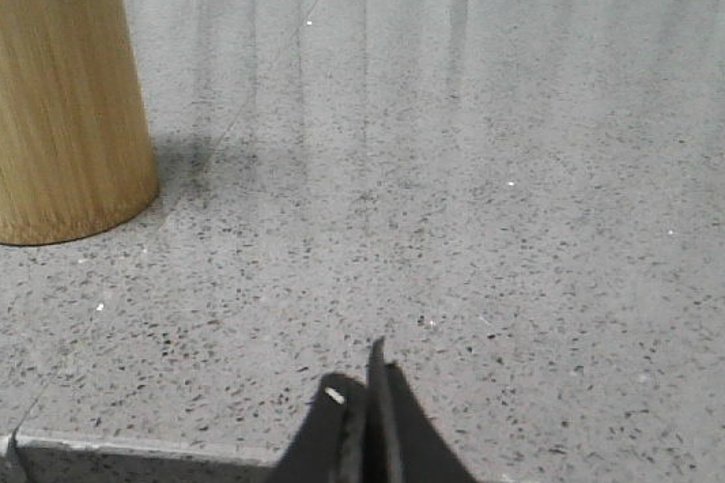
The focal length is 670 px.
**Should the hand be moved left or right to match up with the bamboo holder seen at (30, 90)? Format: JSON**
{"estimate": "left"}

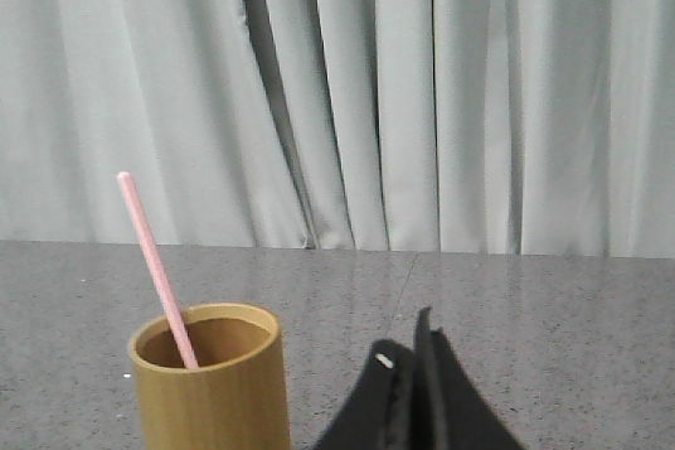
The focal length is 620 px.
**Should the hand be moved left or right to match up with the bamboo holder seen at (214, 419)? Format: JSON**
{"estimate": "left"}

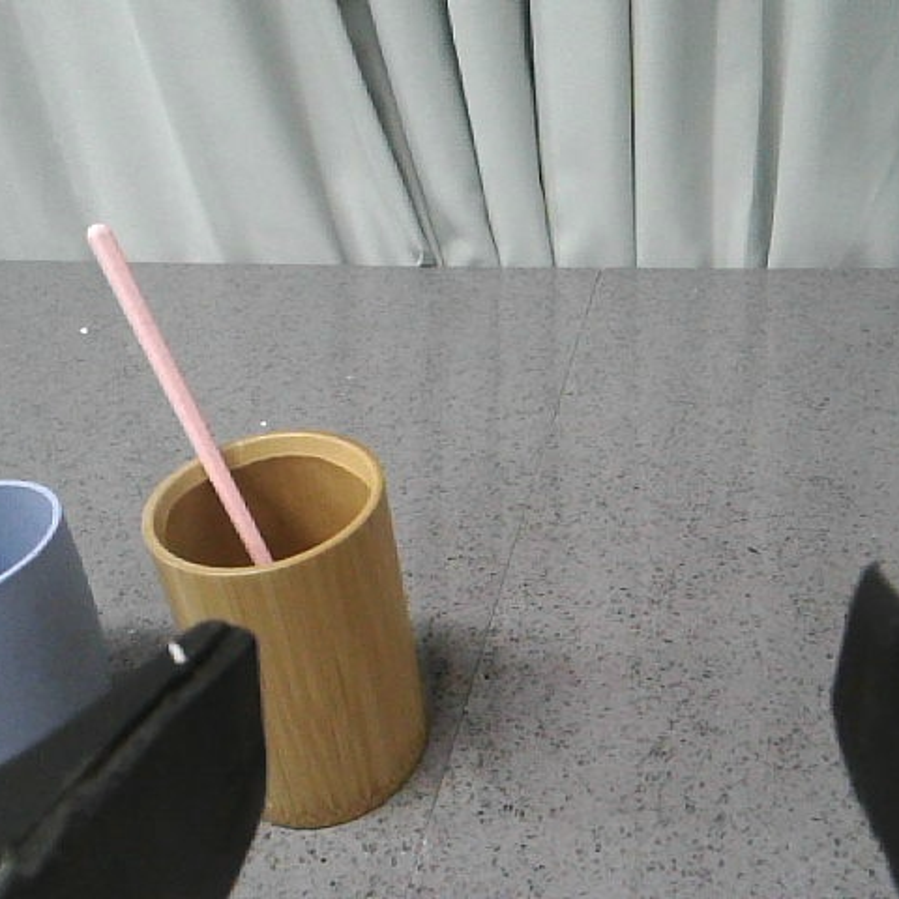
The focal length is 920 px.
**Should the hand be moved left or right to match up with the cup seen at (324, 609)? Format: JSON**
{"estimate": "left"}

